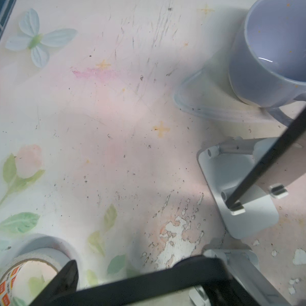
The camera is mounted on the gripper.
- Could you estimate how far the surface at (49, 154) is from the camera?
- It's 23.8 cm away.
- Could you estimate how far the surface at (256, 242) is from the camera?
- It's 21.9 cm away.
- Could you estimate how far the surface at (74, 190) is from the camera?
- It's 22.5 cm away.
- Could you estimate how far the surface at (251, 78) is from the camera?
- It's 21.2 cm away.
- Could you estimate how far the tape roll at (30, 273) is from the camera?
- It's 19.4 cm away.
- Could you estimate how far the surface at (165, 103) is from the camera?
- It's 26.8 cm away.
